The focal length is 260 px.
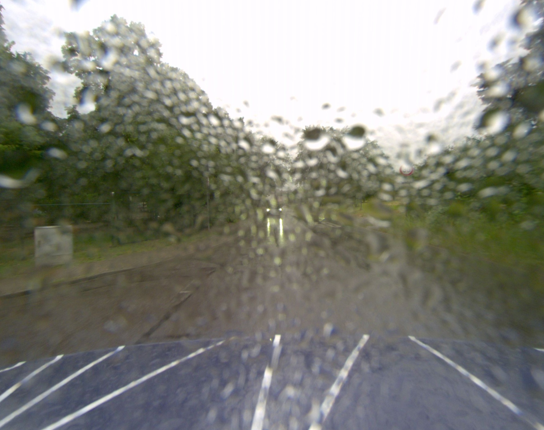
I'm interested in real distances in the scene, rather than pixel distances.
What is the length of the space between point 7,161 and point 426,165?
1808 cm

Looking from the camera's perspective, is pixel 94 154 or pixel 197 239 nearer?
pixel 197 239

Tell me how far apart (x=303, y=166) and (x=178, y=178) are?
3063 centimetres

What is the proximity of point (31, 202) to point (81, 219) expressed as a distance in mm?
4129

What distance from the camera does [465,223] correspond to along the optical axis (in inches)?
336

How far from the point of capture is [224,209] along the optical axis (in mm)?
16732

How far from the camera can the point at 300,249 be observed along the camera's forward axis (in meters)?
8.78

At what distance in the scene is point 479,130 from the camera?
7.82 metres

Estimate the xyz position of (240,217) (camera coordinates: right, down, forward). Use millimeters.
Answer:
(-2577, 138, 21367)

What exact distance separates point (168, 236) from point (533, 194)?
550 inches

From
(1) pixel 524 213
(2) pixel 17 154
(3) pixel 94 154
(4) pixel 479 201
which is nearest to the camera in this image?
(1) pixel 524 213

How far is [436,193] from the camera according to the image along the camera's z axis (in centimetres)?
1010

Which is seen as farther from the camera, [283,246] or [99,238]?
[99,238]

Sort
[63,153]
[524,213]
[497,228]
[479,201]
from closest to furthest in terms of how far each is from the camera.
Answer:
[524,213]
[497,228]
[479,201]
[63,153]

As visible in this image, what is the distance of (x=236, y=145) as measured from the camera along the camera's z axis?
2162cm

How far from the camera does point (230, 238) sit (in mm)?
11766

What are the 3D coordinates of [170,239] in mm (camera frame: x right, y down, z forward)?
(-4556, 1065, 11919)

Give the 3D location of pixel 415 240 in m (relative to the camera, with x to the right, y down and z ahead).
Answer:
(5.11, 0.88, 9.16)

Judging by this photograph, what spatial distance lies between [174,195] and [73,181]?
21.8ft

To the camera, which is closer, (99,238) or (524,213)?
(524,213)

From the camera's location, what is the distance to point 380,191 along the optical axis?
46692 millimetres

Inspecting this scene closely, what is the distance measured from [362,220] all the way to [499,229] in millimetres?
11650

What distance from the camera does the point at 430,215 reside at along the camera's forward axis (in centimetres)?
986
